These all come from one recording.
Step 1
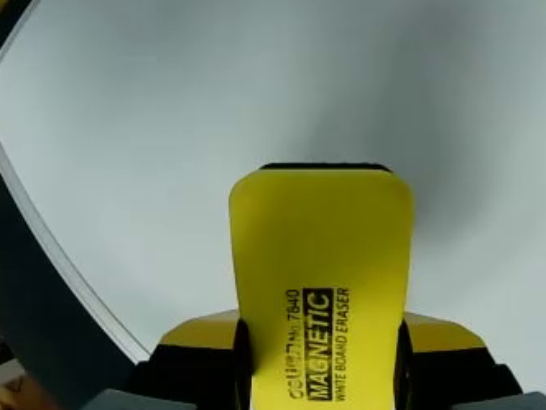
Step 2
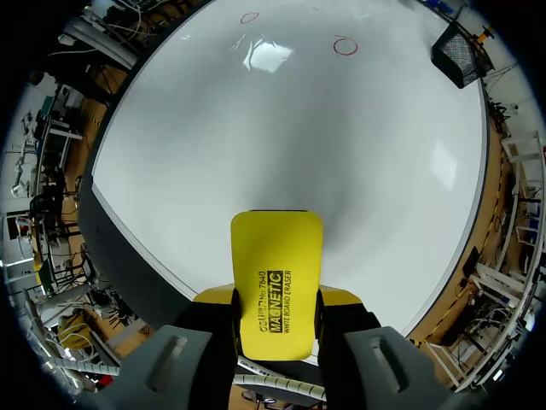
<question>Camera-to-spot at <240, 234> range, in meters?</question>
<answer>~0.085 m.</answer>
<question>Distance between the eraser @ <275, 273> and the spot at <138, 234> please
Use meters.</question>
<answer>~0.213 m.</answer>
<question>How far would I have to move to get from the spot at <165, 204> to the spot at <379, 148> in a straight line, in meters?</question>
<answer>~0.237 m.</answer>
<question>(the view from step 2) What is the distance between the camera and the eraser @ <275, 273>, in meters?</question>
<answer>~0.084 m.</answer>
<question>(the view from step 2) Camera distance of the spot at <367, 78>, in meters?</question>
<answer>~0.144 m.</answer>
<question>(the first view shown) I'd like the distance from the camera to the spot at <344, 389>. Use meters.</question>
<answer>~0.091 m.</answer>
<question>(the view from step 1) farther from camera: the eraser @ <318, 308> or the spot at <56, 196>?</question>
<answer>The spot at <56, 196>.</answer>
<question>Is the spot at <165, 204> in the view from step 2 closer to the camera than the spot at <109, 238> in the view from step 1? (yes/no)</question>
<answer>Yes.</answer>
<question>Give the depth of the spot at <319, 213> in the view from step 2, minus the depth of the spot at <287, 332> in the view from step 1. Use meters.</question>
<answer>0.069 m.</answer>
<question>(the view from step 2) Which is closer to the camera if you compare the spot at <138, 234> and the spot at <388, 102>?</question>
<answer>The spot at <388, 102>.</answer>
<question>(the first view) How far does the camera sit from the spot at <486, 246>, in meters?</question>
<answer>~0.162 m.</answer>
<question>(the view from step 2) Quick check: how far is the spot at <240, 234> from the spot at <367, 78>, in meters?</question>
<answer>~0.206 m.</answer>
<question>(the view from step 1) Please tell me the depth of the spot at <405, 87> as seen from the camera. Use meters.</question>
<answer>~0.168 m.</answer>
